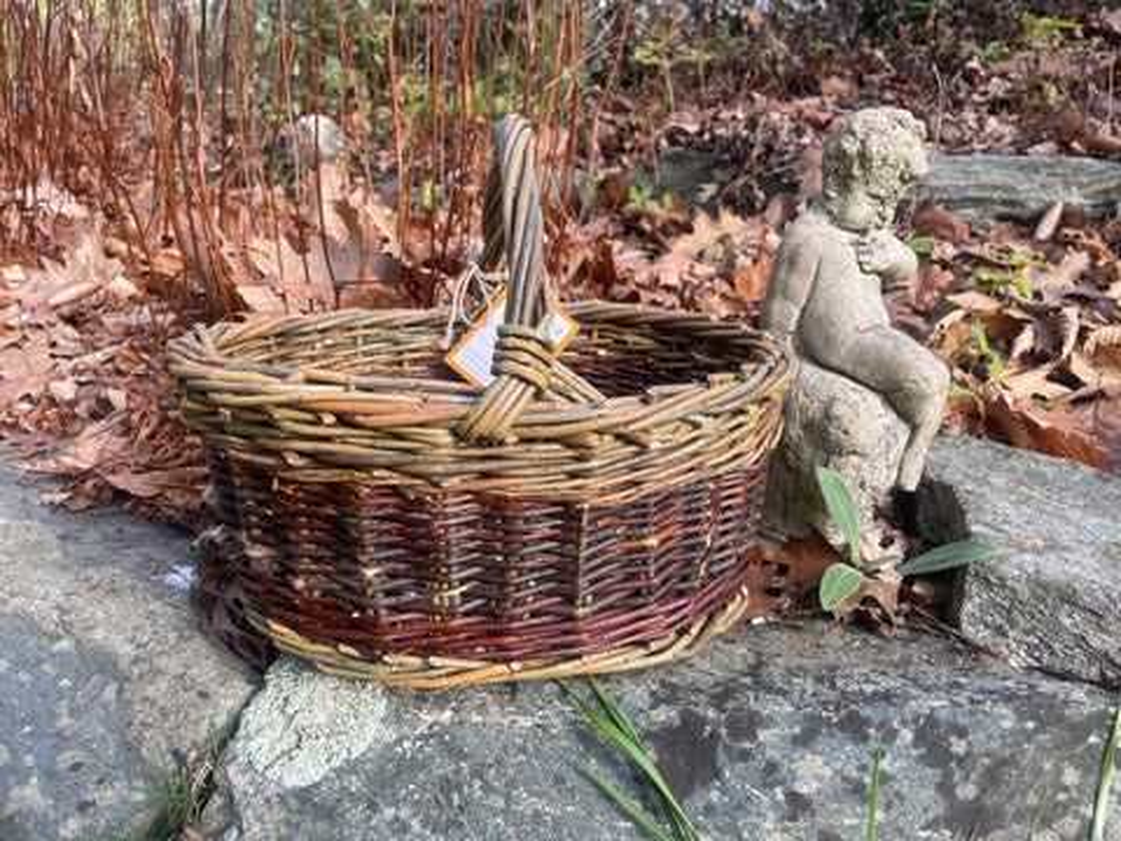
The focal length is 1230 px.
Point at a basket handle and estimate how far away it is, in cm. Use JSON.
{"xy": [524, 286], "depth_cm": 73.8}
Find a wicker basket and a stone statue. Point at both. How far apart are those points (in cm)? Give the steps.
Wicker basket: pixel (489, 477), depth ≈ 72.7 cm
Stone statue: pixel (851, 332), depth ≈ 93.2 cm
Offset in the image plane ≈ 28.1 cm
Depth offset = 93.2 - 72.7 = 20.5 cm
Distance = sqrt(offset in the image plane^2 + depth offset^2) = sqrt(28.1^2 + 20.5^2) = 34.8 cm
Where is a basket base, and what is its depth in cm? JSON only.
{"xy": [498, 671], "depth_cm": 77.6}
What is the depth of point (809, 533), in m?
0.952
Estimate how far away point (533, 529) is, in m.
0.745
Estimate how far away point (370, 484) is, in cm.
72.8
